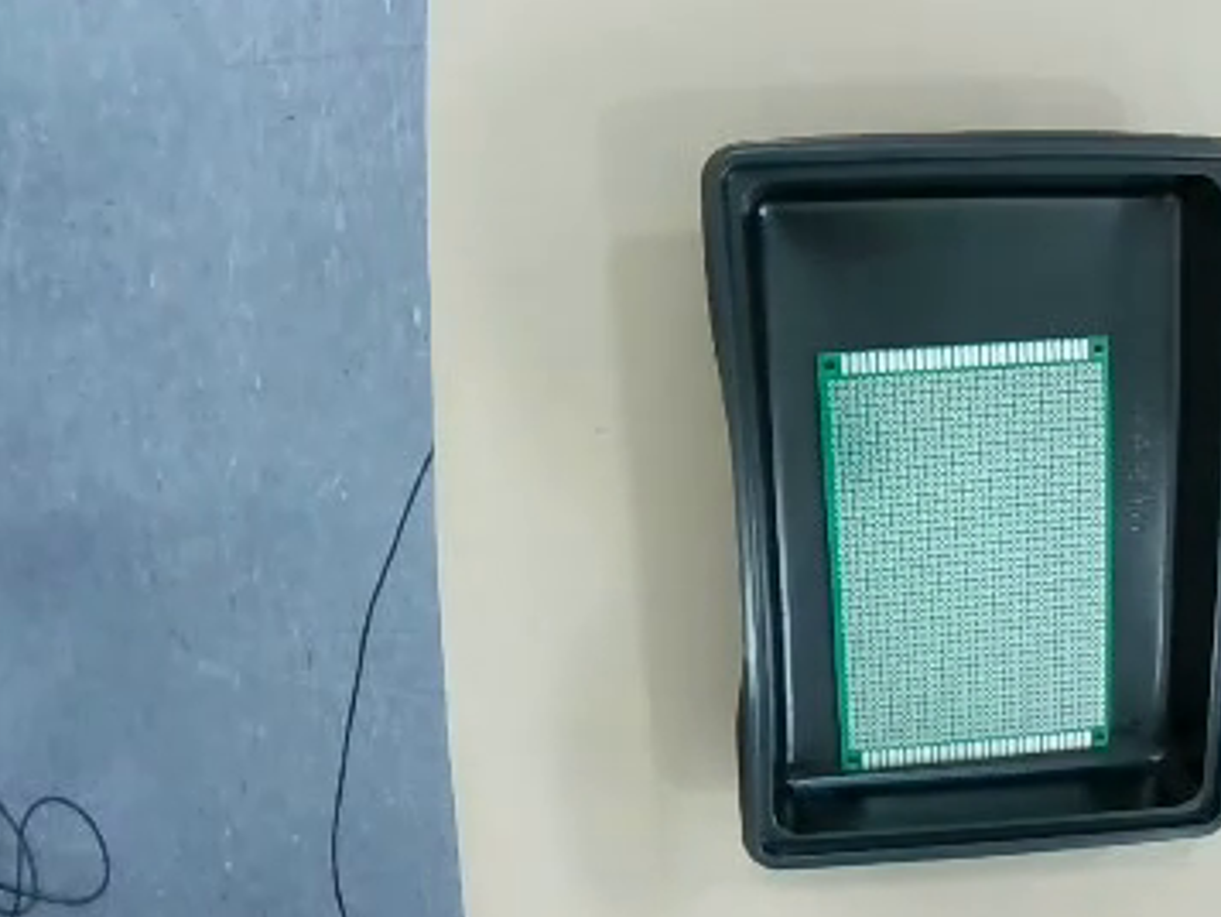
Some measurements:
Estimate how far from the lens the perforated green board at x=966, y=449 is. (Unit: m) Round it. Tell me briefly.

The perforated green board at x=966, y=449 appears at a camera distance of 0.32 metres.

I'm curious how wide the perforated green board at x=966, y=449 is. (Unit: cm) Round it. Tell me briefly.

Width-wise, the perforated green board at x=966, y=449 comes in at 8 centimetres.

